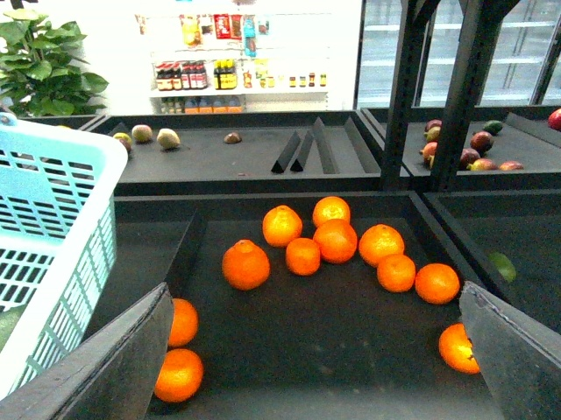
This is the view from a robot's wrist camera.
> Given the gripper's current pointing direction, how far ahead of the fingertips is the basket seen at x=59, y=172 in inches? Digits only.
11.6
> Test item: indicate whether the basket is located left or right of the gripper.
left
